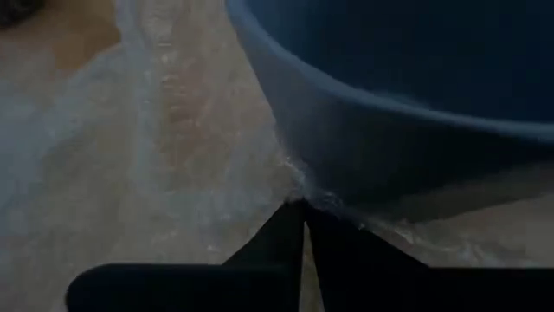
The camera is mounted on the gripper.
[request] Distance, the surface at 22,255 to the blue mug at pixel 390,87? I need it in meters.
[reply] 0.217 m
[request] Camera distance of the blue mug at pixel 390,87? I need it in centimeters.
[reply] 15.6 cm
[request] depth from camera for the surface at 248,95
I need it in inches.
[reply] 6.8 in
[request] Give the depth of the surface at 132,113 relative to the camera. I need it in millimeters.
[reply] 177 mm
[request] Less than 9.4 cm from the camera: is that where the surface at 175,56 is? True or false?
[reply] false
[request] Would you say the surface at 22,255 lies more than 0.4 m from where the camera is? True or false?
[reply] false
